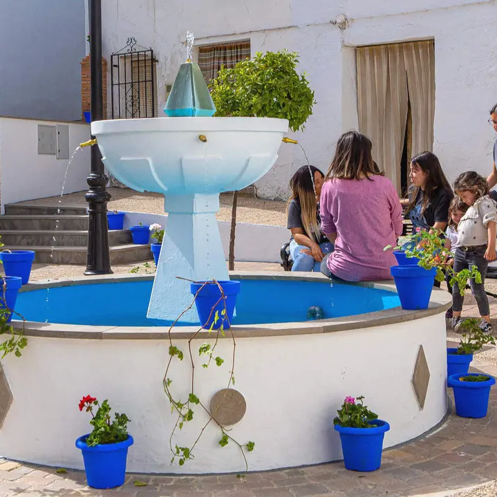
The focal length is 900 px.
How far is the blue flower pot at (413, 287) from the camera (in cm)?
478.5
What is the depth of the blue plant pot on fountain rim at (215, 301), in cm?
411.3
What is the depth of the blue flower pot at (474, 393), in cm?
498.8
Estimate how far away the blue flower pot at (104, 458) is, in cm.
391.0
